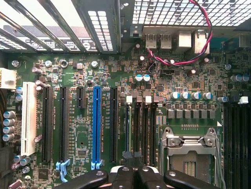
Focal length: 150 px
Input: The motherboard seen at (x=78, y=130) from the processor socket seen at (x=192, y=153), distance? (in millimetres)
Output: approx 145 mm
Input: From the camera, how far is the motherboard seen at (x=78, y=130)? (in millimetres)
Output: It's roughly 193 mm from the lens.
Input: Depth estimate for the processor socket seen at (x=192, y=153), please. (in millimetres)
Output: I'd say 190 mm.
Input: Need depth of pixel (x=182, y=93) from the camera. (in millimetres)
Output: 191 mm.
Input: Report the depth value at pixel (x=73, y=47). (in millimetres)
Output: That's 180 mm.
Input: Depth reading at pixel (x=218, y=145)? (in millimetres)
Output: Somewhere near 193 mm.
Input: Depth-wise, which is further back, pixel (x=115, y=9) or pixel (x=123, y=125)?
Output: I think pixel (x=123, y=125).
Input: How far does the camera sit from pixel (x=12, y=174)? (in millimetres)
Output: I'd estimate 186 mm.
